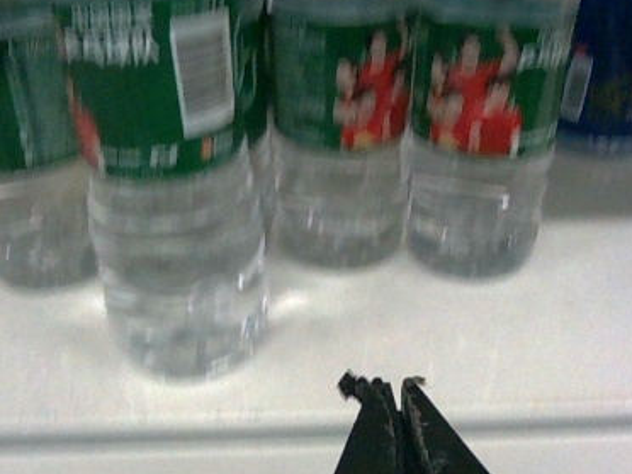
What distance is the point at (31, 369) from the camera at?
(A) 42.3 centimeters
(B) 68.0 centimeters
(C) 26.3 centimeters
C

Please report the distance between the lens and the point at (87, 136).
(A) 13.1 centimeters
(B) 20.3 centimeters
B

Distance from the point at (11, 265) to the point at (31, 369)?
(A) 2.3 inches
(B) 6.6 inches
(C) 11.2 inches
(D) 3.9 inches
A

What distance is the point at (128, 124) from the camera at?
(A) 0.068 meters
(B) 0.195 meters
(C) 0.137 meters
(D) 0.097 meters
B

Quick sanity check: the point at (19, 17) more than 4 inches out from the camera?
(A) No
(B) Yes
B

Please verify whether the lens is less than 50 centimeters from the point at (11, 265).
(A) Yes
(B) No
A

